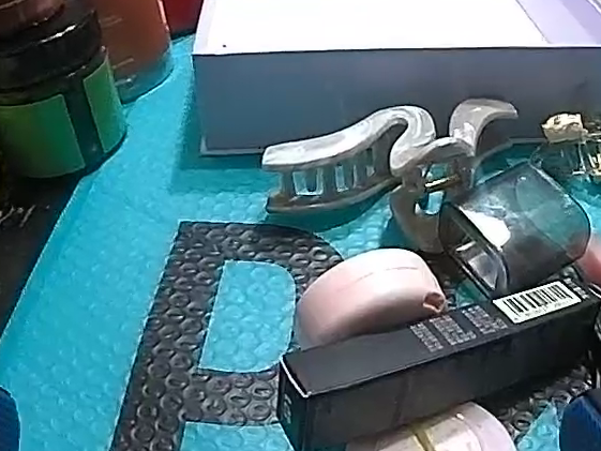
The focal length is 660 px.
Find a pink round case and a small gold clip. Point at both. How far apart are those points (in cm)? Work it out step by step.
Pink round case: at (366, 290), depth ≈ 19.7 cm
Small gold clip: at (598, 143), depth ≈ 28.7 cm
Difference across the image ≈ 13.6 cm
Depth difference = 28.7 - 19.7 = 9.0 cm
Distance = √(difference across the image² + depth difference²) = √(13.6² + 9.0²) = 16.3 cm
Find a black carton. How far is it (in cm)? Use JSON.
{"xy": [440, 369], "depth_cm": 19.0}
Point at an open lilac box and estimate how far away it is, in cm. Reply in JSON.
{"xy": [416, 83], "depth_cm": 30.7}
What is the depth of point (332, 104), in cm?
31.6
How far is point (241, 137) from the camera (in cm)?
33.1
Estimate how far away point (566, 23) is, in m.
0.375
